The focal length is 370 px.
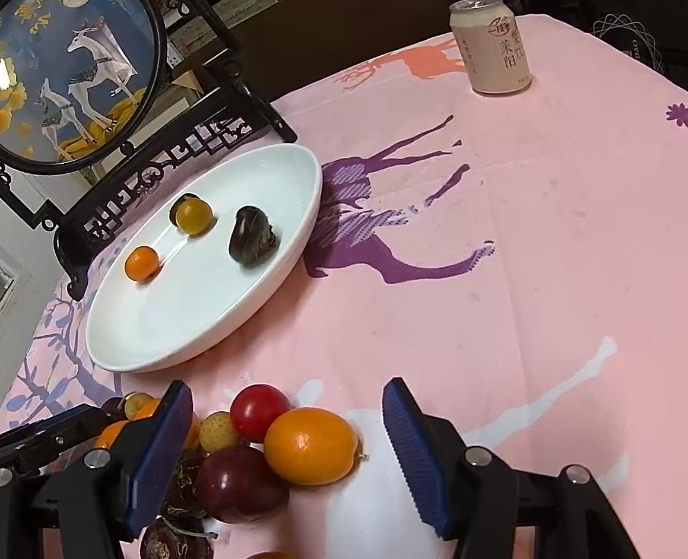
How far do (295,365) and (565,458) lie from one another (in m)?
0.148

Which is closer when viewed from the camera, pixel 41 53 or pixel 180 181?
pixel 41 53

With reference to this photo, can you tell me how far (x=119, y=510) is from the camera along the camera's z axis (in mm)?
56

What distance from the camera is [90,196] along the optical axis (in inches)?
16.63

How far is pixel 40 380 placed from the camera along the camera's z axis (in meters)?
0.340

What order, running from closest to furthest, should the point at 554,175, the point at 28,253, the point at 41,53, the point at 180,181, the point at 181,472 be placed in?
the point at 181,472, the point at 554,175, the point at 41,53, the point at 180,181, the point at 28,253

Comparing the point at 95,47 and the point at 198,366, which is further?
the point at 95,47

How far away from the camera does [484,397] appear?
0.146m

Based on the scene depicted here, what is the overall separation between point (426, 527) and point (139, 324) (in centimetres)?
28.1

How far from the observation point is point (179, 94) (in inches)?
40.30

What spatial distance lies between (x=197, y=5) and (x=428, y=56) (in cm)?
30.4

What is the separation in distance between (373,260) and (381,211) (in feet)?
0.143

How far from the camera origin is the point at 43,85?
30.1 cm

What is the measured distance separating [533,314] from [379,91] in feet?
1.129

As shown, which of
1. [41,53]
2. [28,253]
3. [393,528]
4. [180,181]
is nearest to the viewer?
[393,528]

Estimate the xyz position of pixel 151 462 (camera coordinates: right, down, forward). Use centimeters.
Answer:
(-4.7, 4.6, 7.4)

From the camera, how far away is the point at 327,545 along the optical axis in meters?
0.128

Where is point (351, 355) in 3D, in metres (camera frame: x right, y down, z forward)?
(0.004, 0.040, 0.190)

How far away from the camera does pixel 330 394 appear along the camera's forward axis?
18.0cm

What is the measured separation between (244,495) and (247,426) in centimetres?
3.5

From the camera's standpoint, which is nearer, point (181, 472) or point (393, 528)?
point (393, 528)

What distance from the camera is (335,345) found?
19.8 centimetres

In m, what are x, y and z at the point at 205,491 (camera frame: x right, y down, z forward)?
(-0.058, 0.094, 0.133)
